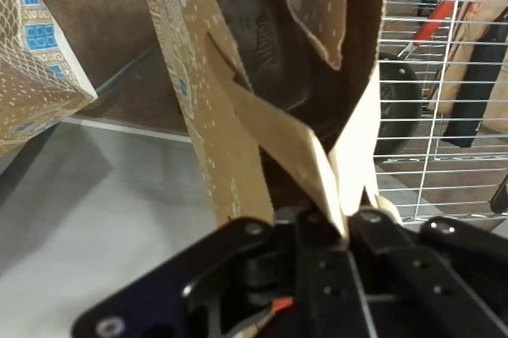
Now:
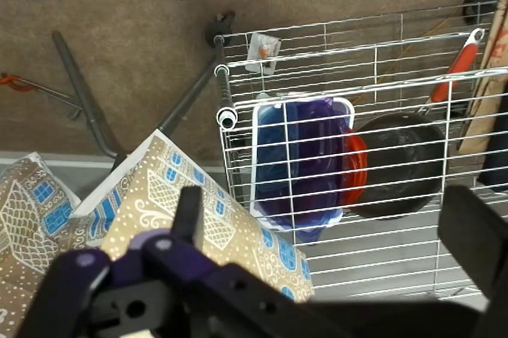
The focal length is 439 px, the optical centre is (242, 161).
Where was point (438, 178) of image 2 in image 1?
[413, 120]
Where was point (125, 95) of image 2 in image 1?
[78, 43]
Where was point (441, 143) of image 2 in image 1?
[419, 85]
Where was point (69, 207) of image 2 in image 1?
[53, 35]
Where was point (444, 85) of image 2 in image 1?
[428, 27]
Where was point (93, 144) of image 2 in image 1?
hidden
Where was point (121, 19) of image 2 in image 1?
out of view
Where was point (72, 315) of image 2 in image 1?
on the gripper
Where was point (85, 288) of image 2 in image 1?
on the gripper
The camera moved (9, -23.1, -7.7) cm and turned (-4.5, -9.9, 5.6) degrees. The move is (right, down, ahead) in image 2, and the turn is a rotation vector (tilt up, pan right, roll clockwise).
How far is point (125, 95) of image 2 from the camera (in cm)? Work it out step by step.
Match in image 1: (78, 43)
Lens distortion: small
Without the rotation = (78, 43) rotated by (4.5, 9.9, -5.6) degrees = (145, 25)
Disparity in y = 25 - 95 = -70 px
Pixels from centre = 25 - 161 = -136 px
Depth = (focal length × move down - pixels from centre × move ahead) / disparity = (439 × (-23.1) - (-136) × (-7.7)) / (-70) = (-10140.9 - 1047.2) / (-70) = -11188.1 / (-70) = 159.8 cm
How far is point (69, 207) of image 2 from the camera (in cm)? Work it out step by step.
Match in image 1: (53, 35)
Lens distortion: small
Without the rotation = (53, 35) rotated by (4.5, 9.9, -5.6) degrees = (122, 20)
Disparity in y = 20 - 207 = -187 px
Pixels from centre = 20 - 161 = -141 px
Depth = (focal length × move down - pixels from centre × move ahead) / disparity = (439 × (-23.1) - (-141) × (-7.7)) / (-187) = (-10140.9 - 1085.7) / (-187) = -11226.6 / (-187) = 60.0 cm
